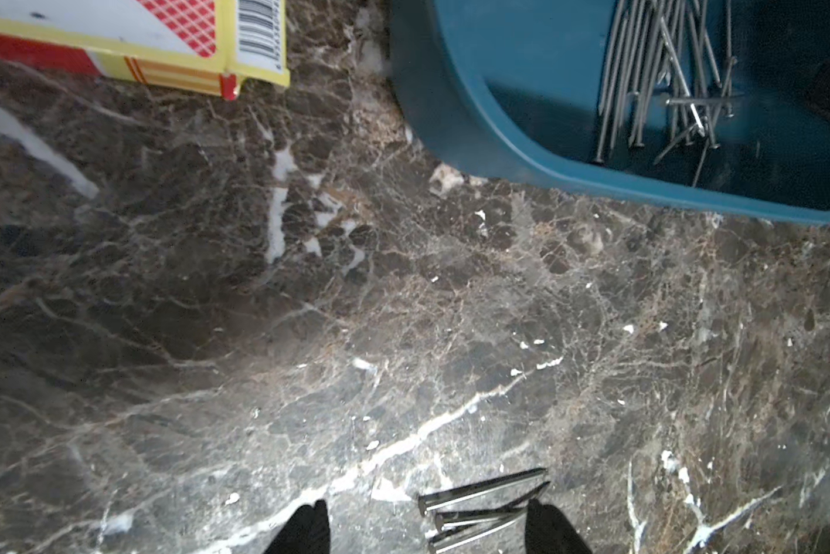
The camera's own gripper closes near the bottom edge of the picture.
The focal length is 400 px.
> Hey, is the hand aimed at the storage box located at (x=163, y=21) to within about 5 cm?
No.
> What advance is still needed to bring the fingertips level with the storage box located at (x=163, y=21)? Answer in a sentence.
In the pointing direction, the distance still to close between the jaws and the storage box located at (x=163, y=21) is 6.9 cm.
